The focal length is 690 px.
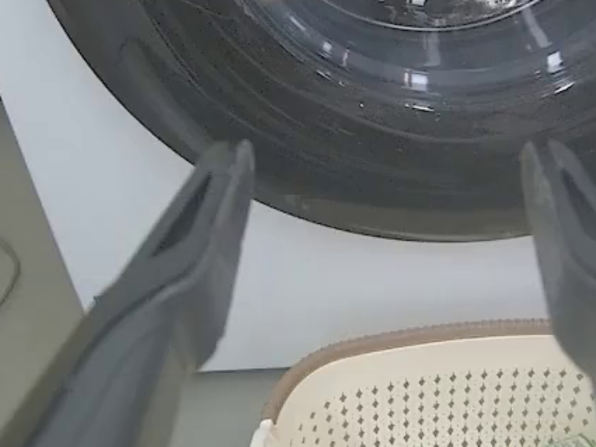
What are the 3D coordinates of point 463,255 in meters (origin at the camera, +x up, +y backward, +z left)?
(-0.027, -0.556, -0.133)

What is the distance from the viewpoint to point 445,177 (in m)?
0.450

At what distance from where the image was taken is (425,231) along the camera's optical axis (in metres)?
0.477

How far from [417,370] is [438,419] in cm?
6.4

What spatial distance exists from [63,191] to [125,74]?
0.470ft

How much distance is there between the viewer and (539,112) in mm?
429

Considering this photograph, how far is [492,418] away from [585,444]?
0.083m

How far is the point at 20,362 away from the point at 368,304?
37.4 cm

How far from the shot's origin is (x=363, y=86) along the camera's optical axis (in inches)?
17.66

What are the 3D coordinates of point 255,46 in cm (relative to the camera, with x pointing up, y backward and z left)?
(10.9, -42.3, 2.8)

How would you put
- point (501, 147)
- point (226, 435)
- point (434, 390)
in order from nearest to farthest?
point (501, 147) < point (434, 390) < point (226, 435)

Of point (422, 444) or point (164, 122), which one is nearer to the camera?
point (164, 122)

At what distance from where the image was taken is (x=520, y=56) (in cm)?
44.6

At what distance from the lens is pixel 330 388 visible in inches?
21.31

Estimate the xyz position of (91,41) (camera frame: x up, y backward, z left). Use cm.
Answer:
(10.6, -40.7, 12.0)

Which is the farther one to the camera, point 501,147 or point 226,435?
point 226,435

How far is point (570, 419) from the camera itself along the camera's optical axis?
0.570 metres

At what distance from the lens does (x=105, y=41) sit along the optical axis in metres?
0.406

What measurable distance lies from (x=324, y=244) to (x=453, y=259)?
0.348 feet

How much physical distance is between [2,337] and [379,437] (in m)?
0.425

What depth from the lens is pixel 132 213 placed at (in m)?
0.541

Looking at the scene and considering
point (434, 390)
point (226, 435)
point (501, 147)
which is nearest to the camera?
point (501, 147)

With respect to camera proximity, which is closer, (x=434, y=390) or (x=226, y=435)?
(x=434, y=390)
